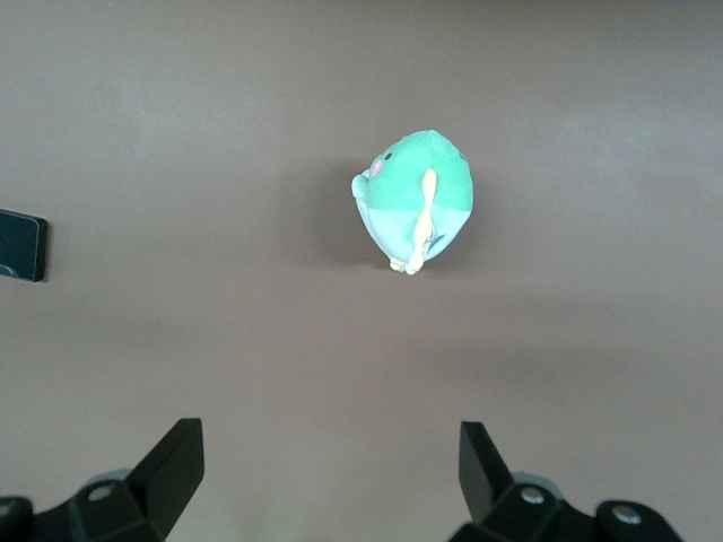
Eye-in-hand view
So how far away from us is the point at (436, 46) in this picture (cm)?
53.2 cm

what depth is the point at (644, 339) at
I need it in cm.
60.2 cm

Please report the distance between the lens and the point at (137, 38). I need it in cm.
52.9 cm

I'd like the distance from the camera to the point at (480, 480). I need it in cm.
12.0 cm

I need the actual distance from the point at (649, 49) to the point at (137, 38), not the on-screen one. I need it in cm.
62.8 cm

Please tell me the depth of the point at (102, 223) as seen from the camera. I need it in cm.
57.0 cm

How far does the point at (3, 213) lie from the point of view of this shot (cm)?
55.4 cm

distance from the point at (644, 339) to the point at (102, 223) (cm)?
75.1 cm

